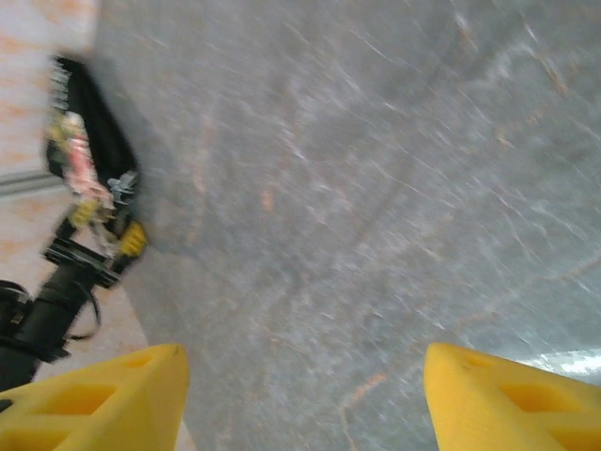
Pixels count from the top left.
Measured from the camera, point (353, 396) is 30.9 cm away.
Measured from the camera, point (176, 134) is 39.7 cm away.
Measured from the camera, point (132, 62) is 42.1 cm away.
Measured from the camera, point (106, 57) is 47.2 cm away.
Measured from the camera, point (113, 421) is 6.0 cm away.
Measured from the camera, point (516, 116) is 16.7 cm away.
